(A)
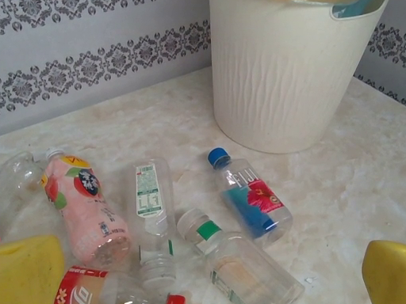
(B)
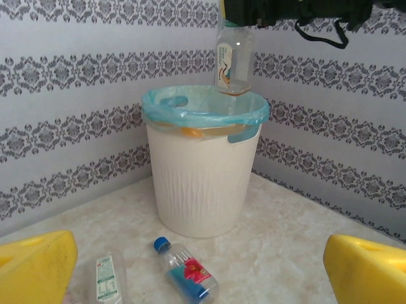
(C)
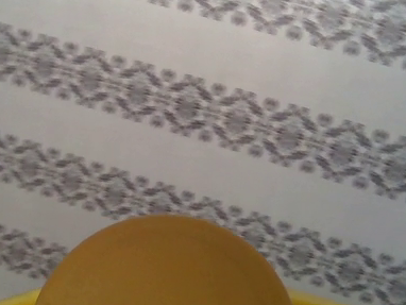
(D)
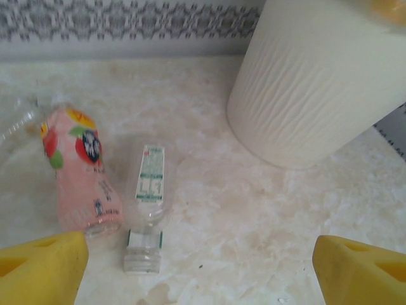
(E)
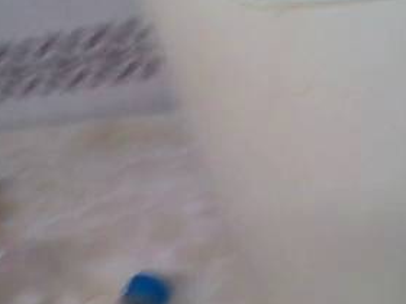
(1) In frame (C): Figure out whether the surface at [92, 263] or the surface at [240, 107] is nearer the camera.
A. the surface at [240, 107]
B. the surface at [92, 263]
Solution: B
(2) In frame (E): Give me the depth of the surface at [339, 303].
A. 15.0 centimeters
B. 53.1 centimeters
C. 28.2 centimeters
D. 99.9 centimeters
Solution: C
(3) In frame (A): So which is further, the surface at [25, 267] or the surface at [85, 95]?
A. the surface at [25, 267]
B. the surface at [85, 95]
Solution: B
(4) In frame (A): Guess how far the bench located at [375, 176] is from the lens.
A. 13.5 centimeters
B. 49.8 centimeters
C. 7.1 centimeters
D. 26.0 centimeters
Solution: B
